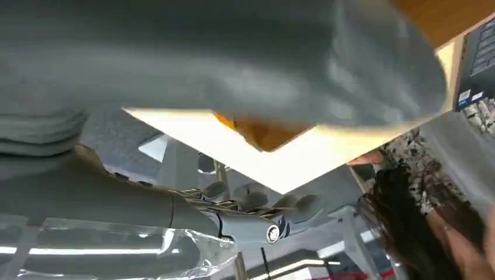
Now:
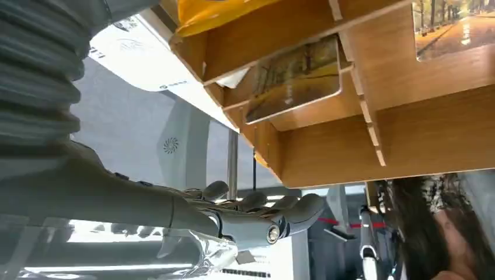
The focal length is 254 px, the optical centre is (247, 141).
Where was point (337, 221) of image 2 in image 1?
[365, 274]
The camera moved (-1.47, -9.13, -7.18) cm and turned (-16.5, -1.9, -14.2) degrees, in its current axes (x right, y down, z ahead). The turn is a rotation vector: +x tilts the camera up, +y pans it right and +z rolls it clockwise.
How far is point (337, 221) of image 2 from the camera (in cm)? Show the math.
Same point in image 1: (365, 274)
Lens distortion: small
Without the rotation = (365, 274) rotated by (16.5, 1.9, 14.2) degrees = (337, 215)
Parallax in y = 215 - 221 = -6 px, too small to triangulate
Depth ≈ 325.7 cm
